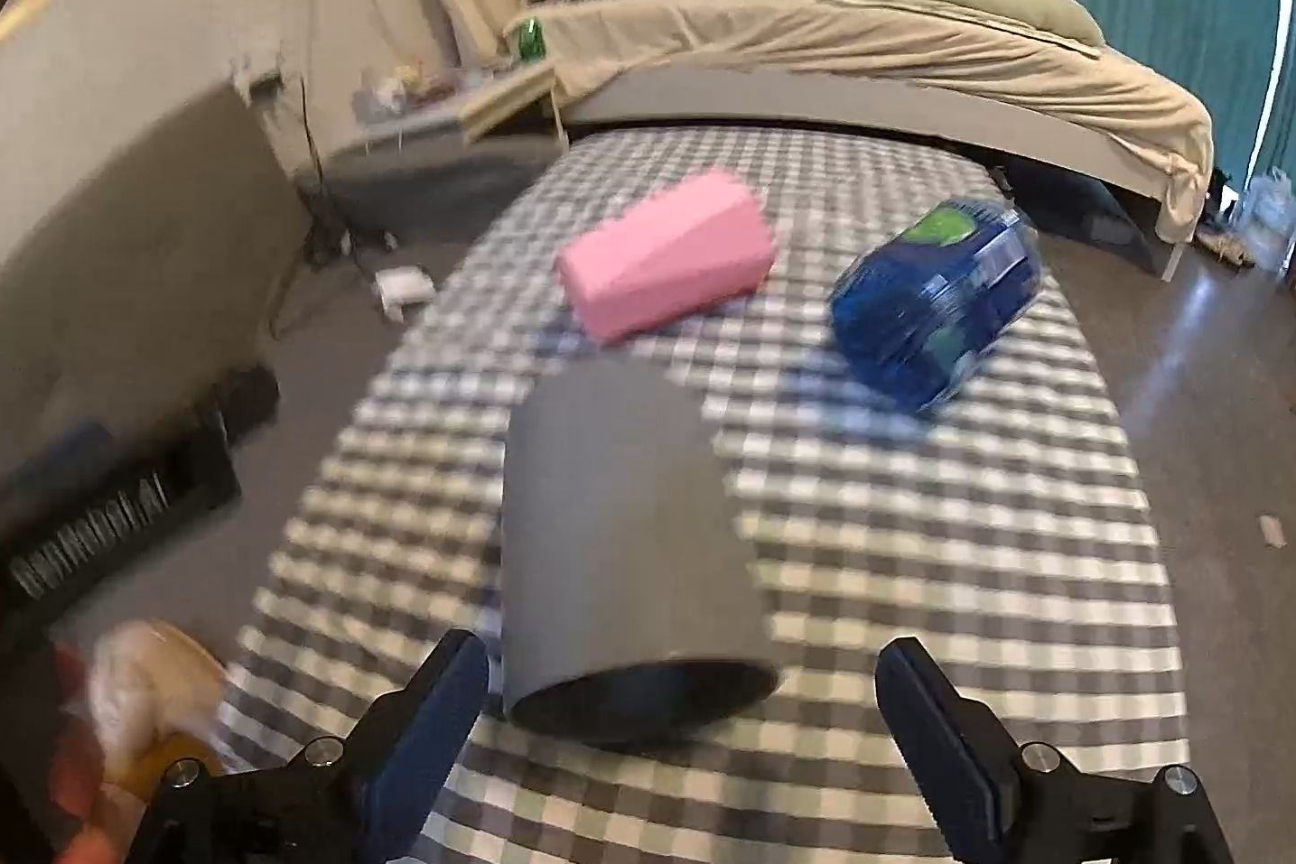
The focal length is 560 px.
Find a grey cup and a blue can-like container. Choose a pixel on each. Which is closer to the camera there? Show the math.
Grey cup: pixel (631, 599), depth ≈ 11.7 cm
Blue can-like container: pixel (918, 311), depth ≈ 18.8 cm
Compare the depths: 11.7 < 18.8
Closer: grey cup
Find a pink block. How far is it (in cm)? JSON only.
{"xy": [696, 245], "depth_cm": 24.4}
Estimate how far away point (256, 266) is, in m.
0.692
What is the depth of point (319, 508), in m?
0.225
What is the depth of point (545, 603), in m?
0.124
